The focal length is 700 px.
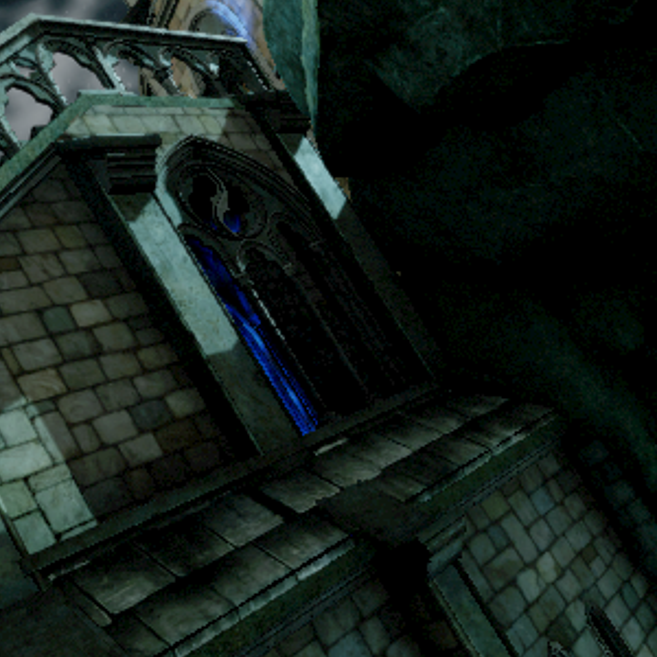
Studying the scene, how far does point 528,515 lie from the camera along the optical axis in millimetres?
8344

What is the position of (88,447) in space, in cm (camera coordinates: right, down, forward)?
(-236, 123, 711)

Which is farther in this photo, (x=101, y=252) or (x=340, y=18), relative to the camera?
(x=101, y=252)

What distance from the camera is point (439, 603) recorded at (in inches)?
245

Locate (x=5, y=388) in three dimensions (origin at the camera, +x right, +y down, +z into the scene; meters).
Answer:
(-3.08, 0.63, 7.05)

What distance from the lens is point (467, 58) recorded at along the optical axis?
6200 millimetres

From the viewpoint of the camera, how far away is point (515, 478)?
8.59 metres

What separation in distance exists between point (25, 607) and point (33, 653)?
1.78ft

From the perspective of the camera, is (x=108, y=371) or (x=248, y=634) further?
(x=108, y=371)

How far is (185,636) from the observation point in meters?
5.29

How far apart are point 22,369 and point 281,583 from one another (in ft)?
11.2

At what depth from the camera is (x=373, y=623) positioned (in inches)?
252

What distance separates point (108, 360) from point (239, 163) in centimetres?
408

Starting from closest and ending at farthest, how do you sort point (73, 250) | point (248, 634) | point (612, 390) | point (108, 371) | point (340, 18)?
1. point (248, 634)
2. point (340, 18)
3. point (108, 371)
4. point (73, 250)
5. point (612, 390)

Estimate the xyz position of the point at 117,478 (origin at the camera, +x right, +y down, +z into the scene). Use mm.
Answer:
(-2081, 1533, 7068)

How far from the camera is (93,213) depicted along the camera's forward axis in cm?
884

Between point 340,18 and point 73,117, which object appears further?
point 73,117

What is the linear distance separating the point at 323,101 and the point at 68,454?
455 centimetres

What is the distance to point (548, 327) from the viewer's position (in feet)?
30.9

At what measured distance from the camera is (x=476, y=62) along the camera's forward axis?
6152 mm

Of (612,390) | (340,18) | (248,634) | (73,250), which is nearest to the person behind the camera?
(248,634)

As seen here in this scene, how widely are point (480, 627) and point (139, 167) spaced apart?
637cm

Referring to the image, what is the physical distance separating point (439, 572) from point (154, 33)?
885 cm
